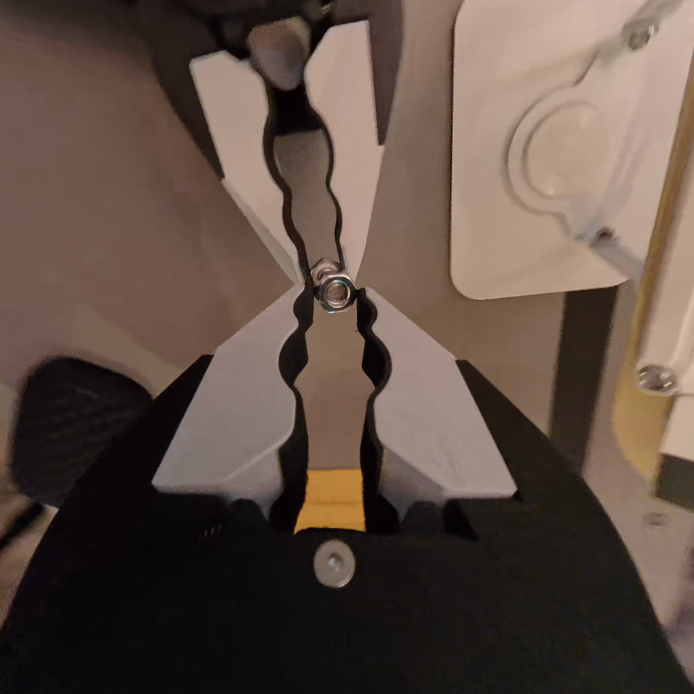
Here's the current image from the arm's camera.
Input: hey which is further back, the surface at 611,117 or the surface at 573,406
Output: surface at 573,406
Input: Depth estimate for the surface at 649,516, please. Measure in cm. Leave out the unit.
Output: 43.9
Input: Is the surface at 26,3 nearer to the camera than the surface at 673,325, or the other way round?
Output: surface at 673,325
